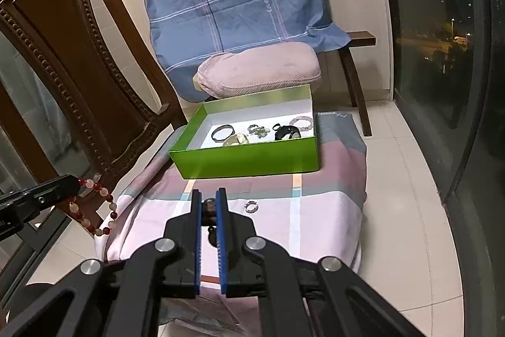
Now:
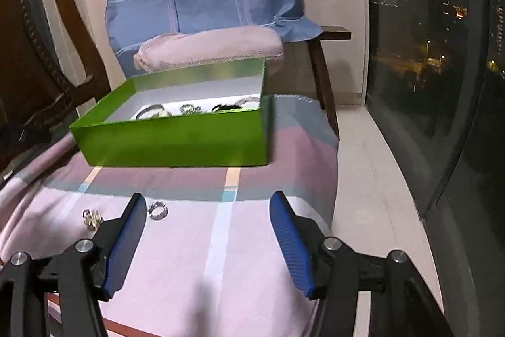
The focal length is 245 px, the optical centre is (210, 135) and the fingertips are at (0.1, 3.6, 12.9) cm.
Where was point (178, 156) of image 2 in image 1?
[254, 168]
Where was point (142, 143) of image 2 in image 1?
[225, 161]
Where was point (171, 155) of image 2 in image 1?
[249, 168]
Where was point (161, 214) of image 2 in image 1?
[254, 208]
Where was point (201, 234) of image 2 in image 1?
[282, 219]
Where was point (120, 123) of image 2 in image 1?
[207, 148]
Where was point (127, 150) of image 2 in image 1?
[214, 166]
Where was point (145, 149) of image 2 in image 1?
[228, 165]
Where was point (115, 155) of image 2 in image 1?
[205, 170]
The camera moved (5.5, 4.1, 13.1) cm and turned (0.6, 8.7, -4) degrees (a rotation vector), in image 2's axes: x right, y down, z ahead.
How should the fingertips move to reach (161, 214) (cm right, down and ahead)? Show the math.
In image 1: (254, 208)
Lens distortion: too large to triangulate
Depth ≈ 24.2 cm
Right of the camera ≈ -5.1 cm
Down from the camera ≈ 8.2 cm
Offset = (right, down, depth) - fingertips = (-5.1, 8.2, 24.2) - (0.1, 3.6, 12.9) = (-5.2, 4.6, 11.3) cm
If I closed now, would that point be between the fingertips? no
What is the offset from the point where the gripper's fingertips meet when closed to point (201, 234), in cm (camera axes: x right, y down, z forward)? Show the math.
In image 1: (282, 219)
Lens distortion: too large to triangulate
Depth ≈ 21.2 cm
Right of the camera ≈ -0.8 cm
Down from the camera ≈ 9.2 cm
Offset = (right, down, depth) - fingertips = (-0.8, 9.2, 21.2) - (0.1, 3.6, 12.9) = (-0.9, 5.6, 8.3) cm
If I closed now, would that point be between the fingertips? no
